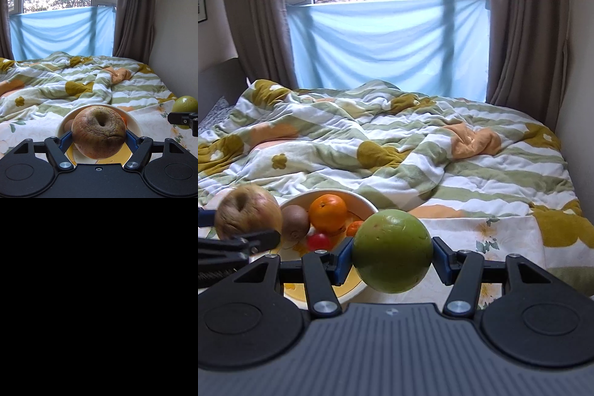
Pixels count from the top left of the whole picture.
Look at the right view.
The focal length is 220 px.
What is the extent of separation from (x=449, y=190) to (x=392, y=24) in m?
1.088

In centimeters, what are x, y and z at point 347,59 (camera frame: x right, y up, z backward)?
(-31.2, 90.3, -125.9)

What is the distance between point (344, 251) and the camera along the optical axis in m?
0.111

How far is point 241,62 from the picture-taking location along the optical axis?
1.134 metres

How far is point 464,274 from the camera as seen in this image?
0.078m

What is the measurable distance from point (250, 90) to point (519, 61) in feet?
4.641

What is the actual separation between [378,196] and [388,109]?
0.606m

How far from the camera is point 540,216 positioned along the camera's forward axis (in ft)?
1.521

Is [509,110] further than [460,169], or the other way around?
[509,110]

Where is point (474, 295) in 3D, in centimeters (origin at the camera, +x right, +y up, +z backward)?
(2.5, -3.1, -6.4)

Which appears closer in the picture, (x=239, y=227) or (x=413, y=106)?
(x=239, y=227)

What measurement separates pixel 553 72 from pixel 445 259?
130.7cm

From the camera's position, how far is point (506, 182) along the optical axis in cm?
65.2

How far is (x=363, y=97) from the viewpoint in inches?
42.08

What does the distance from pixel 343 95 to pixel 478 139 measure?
29.58 inches

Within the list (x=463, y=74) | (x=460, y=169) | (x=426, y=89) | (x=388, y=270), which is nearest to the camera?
(x=388, y=270)

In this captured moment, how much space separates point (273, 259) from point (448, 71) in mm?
1426

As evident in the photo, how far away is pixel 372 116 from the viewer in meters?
0.978

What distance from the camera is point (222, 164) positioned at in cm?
78.9

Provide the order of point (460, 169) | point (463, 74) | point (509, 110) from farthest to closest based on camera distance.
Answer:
point (463, 74)
point (509, 110)
point (460, 169)

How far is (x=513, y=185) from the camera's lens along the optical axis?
63.3cm

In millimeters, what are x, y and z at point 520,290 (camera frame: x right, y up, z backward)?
(41, -30, -62)

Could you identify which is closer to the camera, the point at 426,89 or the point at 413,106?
the point at 413,106
